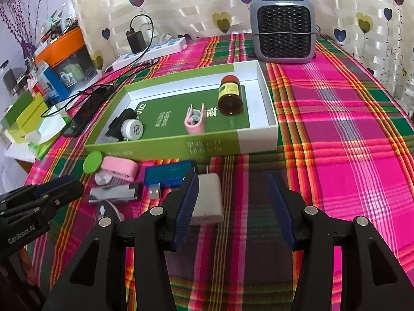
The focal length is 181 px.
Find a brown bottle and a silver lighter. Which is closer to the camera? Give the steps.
Brown bottle: pixel (230, 99), depth ≈ 21.0 cm
Silver lighter: pixel (116, 193), depth ≈ 15.5 cm
Depths: 15.5 < 21.0
Answer: silver lighter
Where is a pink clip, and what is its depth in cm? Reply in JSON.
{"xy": [194, 121], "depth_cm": 21.1}
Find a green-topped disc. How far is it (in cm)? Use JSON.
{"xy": [92, 162], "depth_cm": 16.4}
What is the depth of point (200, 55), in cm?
41.2
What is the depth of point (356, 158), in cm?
15.6
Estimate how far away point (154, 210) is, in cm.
7.4
